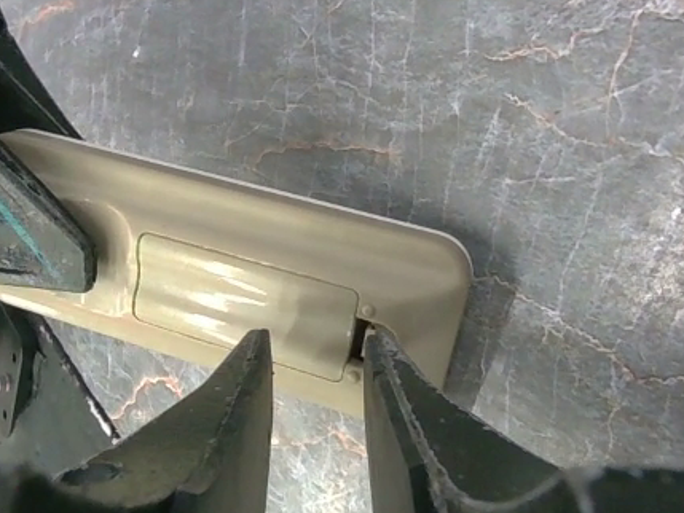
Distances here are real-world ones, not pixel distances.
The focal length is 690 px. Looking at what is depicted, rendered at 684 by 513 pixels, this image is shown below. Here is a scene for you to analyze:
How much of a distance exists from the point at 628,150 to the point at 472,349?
0.191 ft

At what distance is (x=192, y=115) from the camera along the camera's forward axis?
0.858 feet

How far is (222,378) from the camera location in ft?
0.37

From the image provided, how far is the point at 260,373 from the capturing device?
120mm

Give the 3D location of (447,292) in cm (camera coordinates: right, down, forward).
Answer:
(2.3, 0.8, 15.3)

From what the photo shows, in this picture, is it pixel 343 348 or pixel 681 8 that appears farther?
pixel 343 348

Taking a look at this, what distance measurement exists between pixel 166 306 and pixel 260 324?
0.96 inches

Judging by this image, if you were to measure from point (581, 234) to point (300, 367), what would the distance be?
0.07 meters

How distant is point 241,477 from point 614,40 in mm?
112

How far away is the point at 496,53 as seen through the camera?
162 mm

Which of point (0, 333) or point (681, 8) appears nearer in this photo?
point (681, 8)

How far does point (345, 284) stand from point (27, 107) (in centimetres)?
10.6

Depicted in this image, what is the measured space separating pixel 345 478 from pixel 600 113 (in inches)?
4.80

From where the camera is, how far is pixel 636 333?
0.14 metres

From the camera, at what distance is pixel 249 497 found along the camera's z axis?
0.334ft

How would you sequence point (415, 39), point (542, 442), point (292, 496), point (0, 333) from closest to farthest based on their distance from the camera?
1. point (542, 442)
2. point (415, 39)
3. point (292, 496)
4. point (0, 333)

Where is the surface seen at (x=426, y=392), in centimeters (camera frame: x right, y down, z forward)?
(1.3, 2.1, 10.5)

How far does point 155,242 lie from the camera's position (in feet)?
0.53

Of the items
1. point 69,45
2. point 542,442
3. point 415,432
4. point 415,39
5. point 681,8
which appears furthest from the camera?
point 69,45

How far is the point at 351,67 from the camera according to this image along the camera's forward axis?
0.20 meters

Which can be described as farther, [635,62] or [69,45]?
[69,45]

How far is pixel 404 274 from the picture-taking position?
15.3 cm

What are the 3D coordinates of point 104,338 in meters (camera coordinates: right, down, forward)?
(-0.111, 0.039, 0.320)
